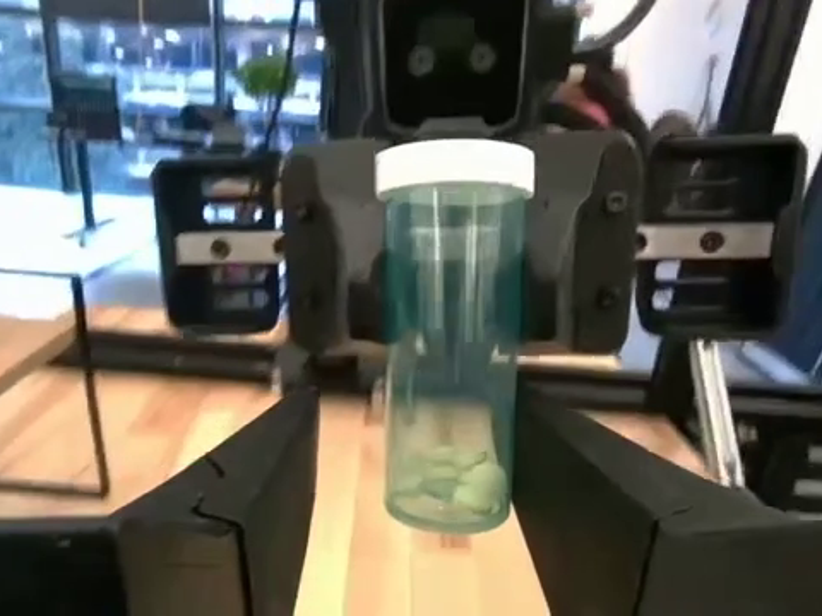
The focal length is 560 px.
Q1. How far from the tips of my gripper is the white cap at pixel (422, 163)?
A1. 1.9 in

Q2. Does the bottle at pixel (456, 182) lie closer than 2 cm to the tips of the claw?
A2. no

